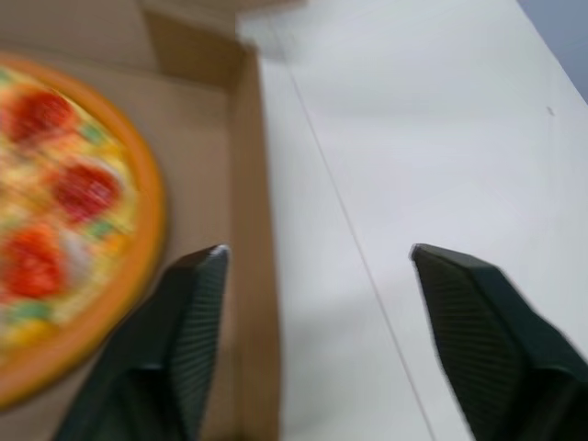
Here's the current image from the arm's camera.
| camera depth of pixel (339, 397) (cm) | 18.8 |
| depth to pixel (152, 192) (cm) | 18.2 |
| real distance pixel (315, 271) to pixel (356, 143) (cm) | 11.1 |
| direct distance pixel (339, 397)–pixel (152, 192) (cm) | 14.5 |
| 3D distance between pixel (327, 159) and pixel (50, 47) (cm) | 18.0 |
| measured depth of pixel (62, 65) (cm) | 21.0 |
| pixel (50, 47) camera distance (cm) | 20.3 |
